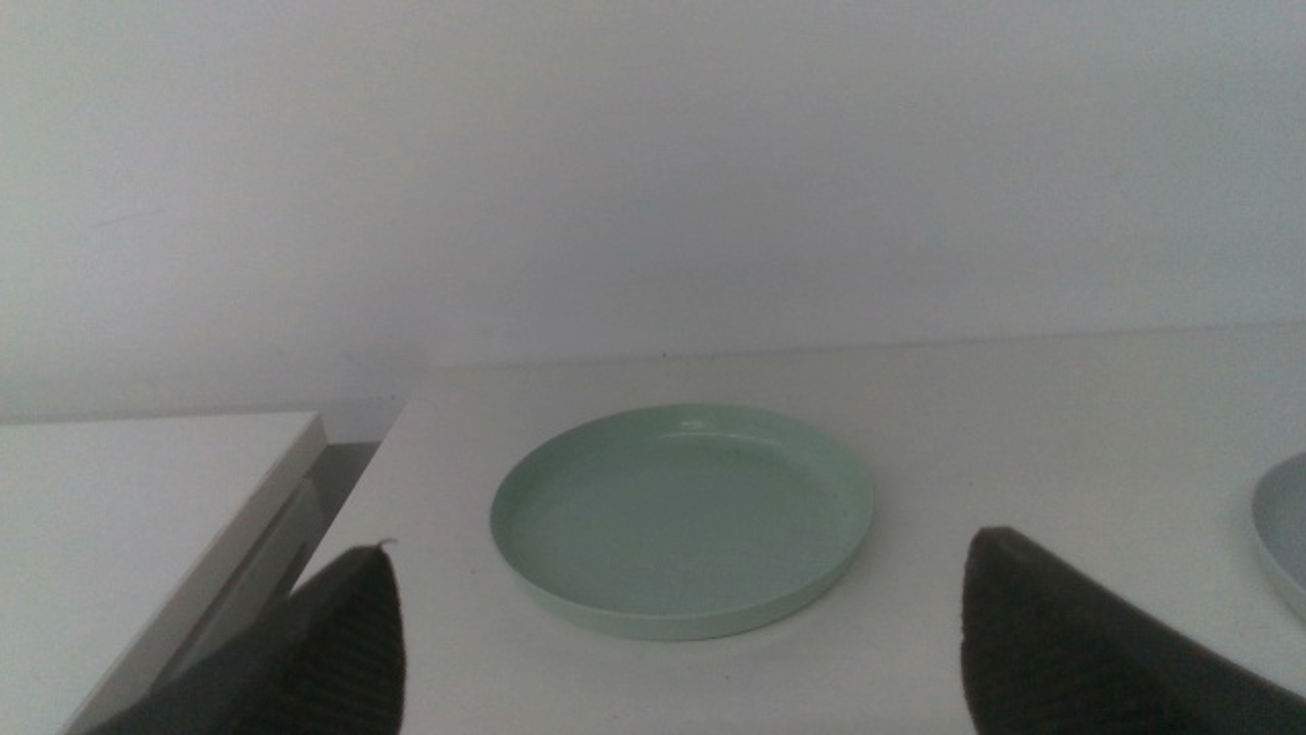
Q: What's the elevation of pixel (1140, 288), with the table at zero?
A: 3.0 cm
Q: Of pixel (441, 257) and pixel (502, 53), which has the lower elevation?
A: pixel (441, 257)
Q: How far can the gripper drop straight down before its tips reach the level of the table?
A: 18.4 cm
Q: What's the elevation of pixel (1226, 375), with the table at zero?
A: 0.0 cm
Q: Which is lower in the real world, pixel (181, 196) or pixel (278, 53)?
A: pixel (181, 196)
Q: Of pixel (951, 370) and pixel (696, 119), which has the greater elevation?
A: pixel (696, 119)
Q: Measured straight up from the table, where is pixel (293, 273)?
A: 7.7 cm
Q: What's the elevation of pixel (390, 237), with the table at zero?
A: 9.8 cm
